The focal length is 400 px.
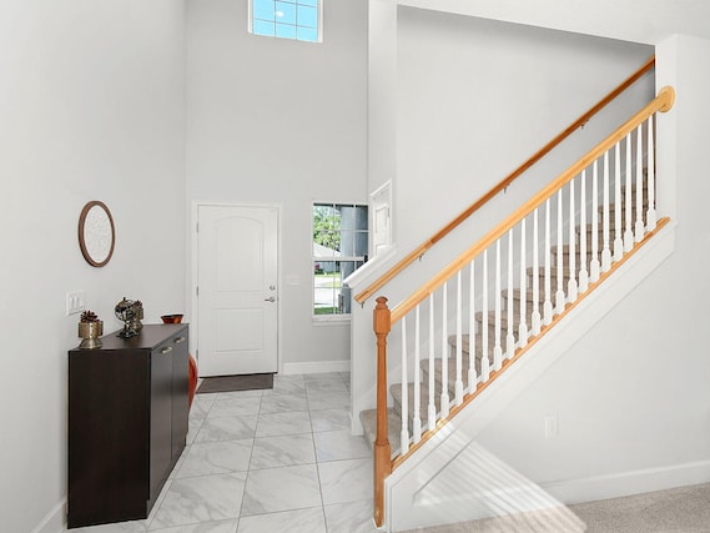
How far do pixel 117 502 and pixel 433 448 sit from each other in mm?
1672

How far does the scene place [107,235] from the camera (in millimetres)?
2677

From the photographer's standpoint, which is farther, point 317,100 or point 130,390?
point 317,100

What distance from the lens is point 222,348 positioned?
4.92 m

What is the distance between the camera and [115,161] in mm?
2824

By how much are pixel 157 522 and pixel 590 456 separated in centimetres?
242

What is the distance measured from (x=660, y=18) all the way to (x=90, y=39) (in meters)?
3.38

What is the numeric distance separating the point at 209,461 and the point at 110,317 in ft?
3.93

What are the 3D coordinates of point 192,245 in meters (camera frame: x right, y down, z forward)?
(-1.92, -0.25, 4.80)

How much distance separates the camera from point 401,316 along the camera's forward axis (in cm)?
212

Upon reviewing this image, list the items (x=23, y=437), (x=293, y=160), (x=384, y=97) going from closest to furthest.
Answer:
(x=23, y=437) → (x=384, y=97) → (x=293, y=160)

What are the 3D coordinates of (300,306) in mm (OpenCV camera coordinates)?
(-694, 506, 5115)

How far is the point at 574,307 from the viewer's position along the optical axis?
224 cm

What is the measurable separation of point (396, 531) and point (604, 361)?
1.48 metres

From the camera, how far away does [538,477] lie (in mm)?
2221

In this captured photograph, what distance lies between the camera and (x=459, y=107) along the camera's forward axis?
3288mm

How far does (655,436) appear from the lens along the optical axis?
7.79 ft

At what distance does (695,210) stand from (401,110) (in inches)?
82.7

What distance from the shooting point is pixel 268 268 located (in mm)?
5016

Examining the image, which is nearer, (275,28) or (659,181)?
(659,181)

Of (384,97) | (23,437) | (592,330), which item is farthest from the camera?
(384,97)

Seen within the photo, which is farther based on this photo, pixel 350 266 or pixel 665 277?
pixel 350 266

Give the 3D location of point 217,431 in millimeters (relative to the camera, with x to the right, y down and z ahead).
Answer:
(-1132, 1360, 3343)
